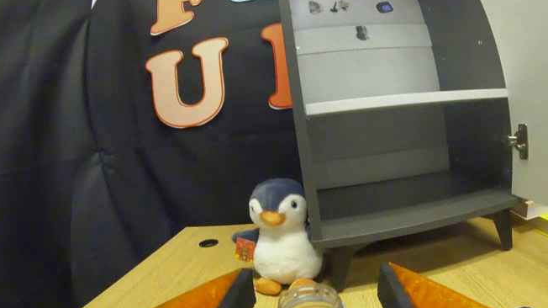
The camera is separated from pixel (487, 260) by 0.353 metres.
The distance from the camera to pixel (455, 96) is 0.324 metres.
Measured from the camera, pixel (294, 67) is 0.347 metres away.
In this image, the depth of pixel (195, 30) is roughly 0.860 metres.
Measured point to point, pixel (245, 98) and pixel (455, 96) are 0.642 metres apart.
Measured in 3D, the distance from pixel (195, 30) to pixel (154, 248) is 0.943 metres.
